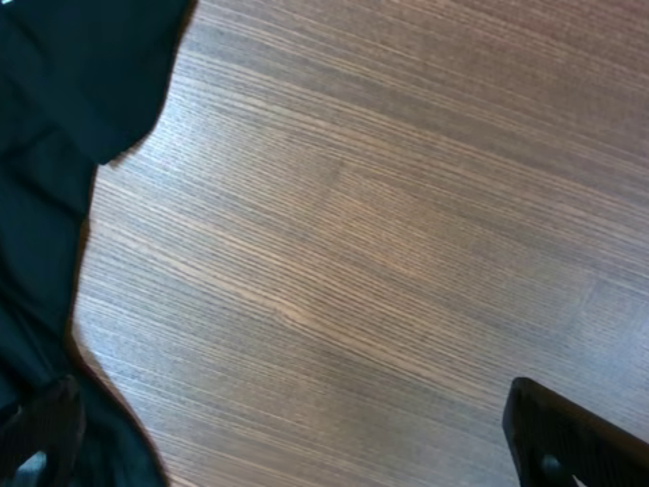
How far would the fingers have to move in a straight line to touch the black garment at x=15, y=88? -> Roughly 24.2 cm.
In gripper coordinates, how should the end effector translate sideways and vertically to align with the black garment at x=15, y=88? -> Left 15.5 cm, up 4.4 cm.
